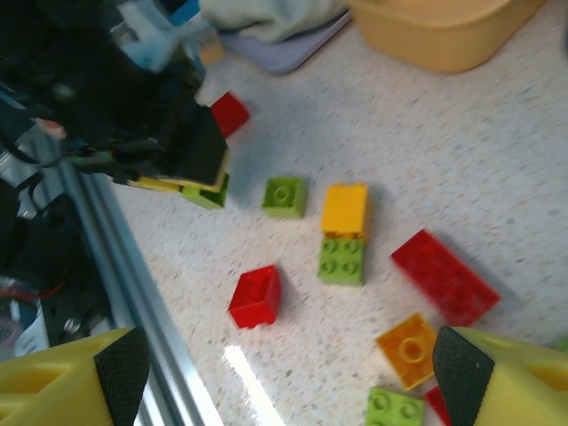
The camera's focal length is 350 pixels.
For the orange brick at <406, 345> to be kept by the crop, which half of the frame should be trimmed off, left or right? left
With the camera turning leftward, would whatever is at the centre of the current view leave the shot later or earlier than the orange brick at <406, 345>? later
